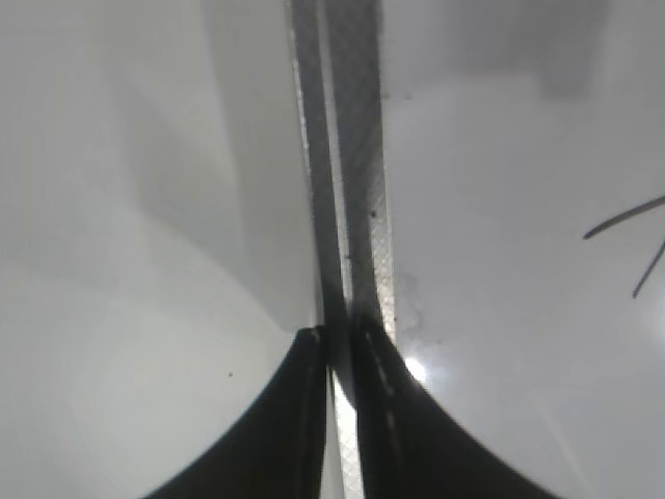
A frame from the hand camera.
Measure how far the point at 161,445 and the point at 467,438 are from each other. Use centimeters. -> approximately 13.0 cm
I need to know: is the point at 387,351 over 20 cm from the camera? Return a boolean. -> false
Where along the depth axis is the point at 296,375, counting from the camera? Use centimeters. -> approximately 9.4 cm
